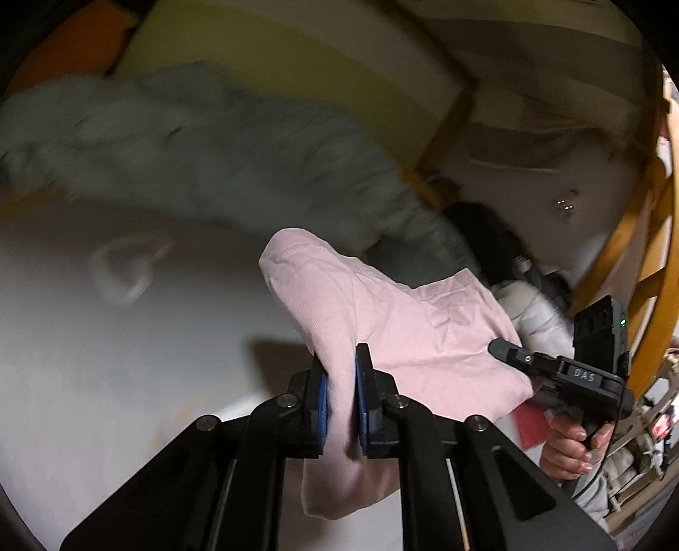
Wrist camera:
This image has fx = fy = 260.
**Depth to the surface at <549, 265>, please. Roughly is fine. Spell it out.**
seven hundred forty-six millimetres

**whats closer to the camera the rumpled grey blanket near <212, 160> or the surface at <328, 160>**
the rumpled grey blanket near <212, 160>

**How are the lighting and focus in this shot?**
Dim, with a blurry background

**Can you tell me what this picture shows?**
A black gripper pinches a pink cloth over a bed with a rumpled grey blanket, while a person's hand at the right holds another black device that also grips the cloth.

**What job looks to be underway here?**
Handling a cloth, perhaps folding it

